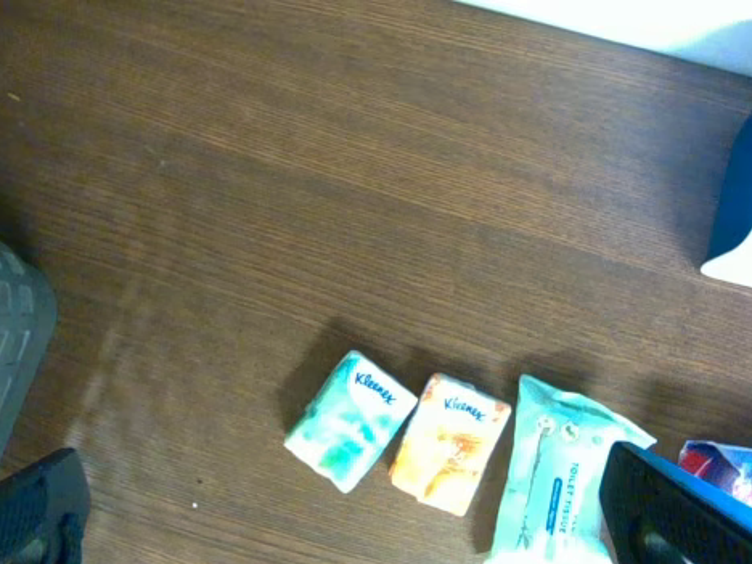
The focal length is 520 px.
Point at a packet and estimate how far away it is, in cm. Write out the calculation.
Position in the image: (460, 420)
Opposite edges: (422, 502), (473, 387)
Apparent size = sqrt((473 - 422)^2 + (502 - 387)^2) = 126 px
True size: about 7.8 cm
Depth = focal length * true size / apparent size = 520 * 7.8 / 126 = 32.2 cm
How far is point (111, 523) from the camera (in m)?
0.359
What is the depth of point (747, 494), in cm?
28.6
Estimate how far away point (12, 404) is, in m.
0.346
